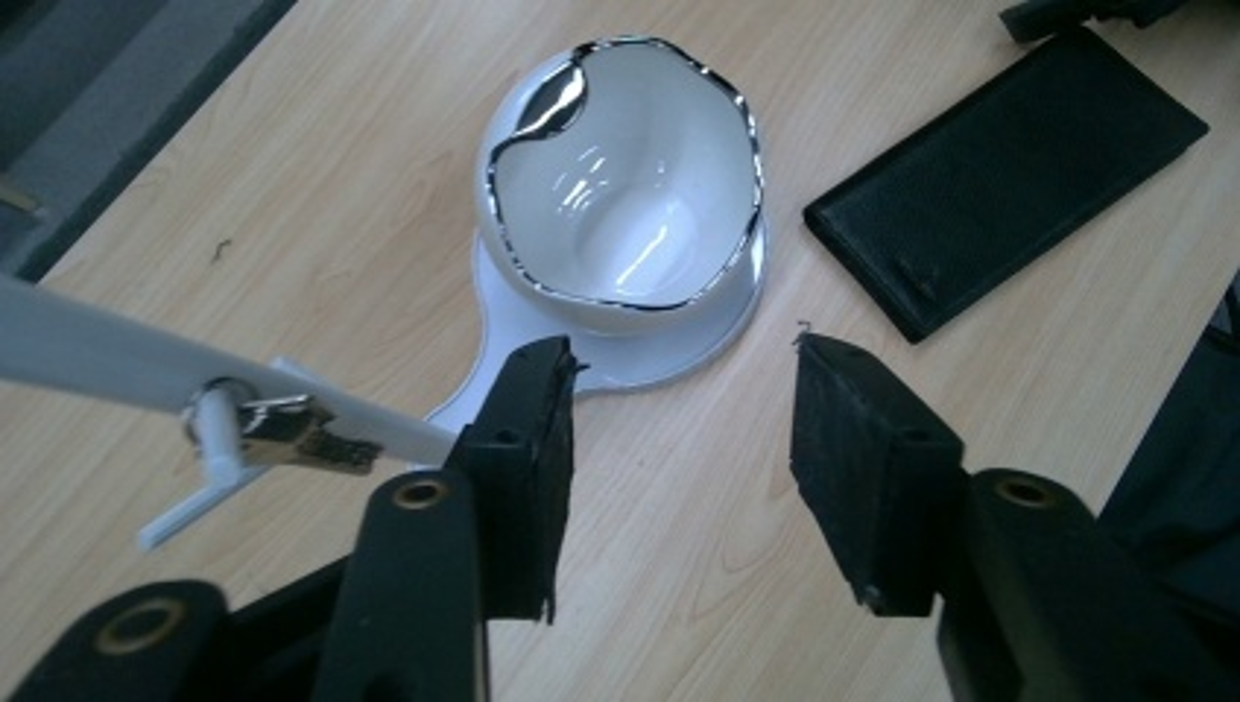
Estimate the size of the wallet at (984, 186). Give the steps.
Actual size ≈ 19.0 cm
Opposite edges: (859, 277), (1141, 74)
Size in pixels = √((1141 − 859)² + (277 − 74)²) = 347 px
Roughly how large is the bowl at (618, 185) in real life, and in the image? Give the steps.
Actual size ≈ 12.9 cm
Opposite edges: (601, 42), (637, 333)
Size in pixels = √((637 − 601)² + (333 − 42)²) = 293 px
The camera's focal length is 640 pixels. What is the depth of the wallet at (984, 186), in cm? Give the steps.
Distance = focal length × actual size / size in pixels = 640 × 19.0 / 347 = 35.0 cm
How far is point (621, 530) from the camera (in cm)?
32.6
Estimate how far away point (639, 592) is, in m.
0.32
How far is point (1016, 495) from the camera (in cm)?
6.8
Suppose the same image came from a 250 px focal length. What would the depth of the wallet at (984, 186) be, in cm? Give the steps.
Distance = focal length × actual size / size in pixels = 250 × 19.0 / 347 = 13.7 cm
